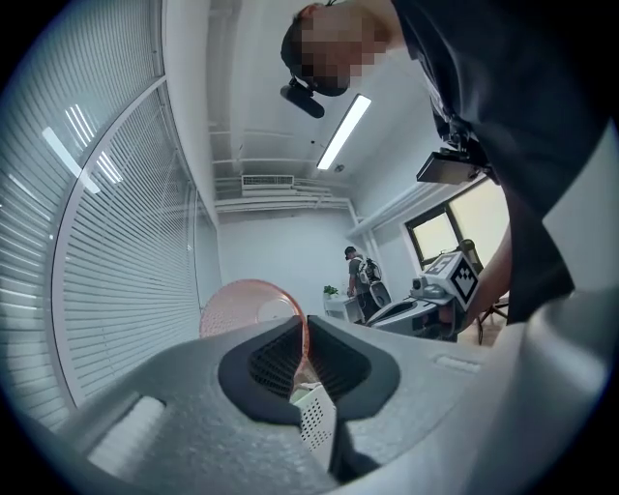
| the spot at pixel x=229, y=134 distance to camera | 1789mm |
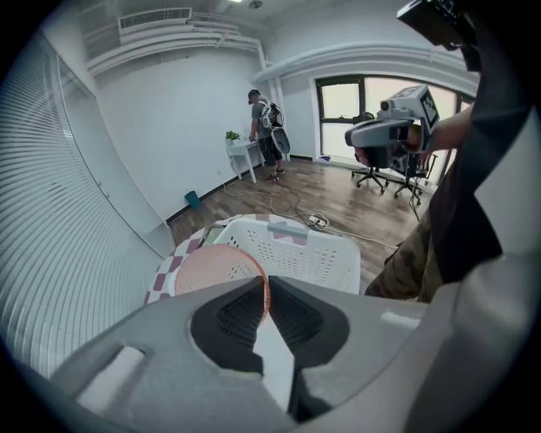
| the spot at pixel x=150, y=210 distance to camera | 1503mm |
